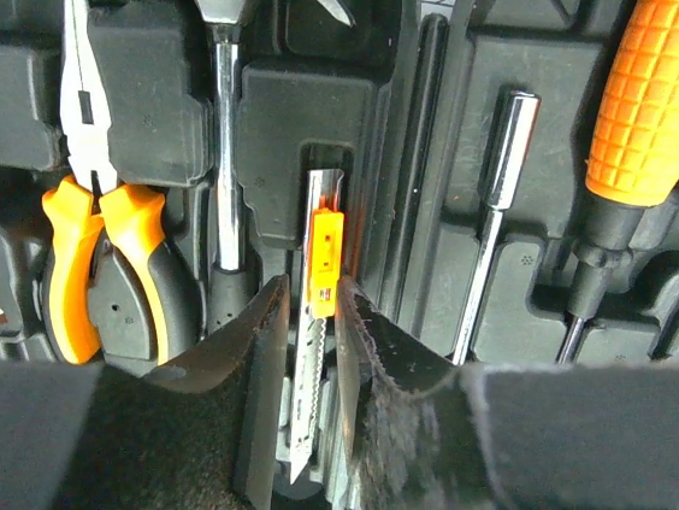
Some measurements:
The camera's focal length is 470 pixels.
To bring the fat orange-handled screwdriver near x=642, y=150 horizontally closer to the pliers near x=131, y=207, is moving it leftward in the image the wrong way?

no

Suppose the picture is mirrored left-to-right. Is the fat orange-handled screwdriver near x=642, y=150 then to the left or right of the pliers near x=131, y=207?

left

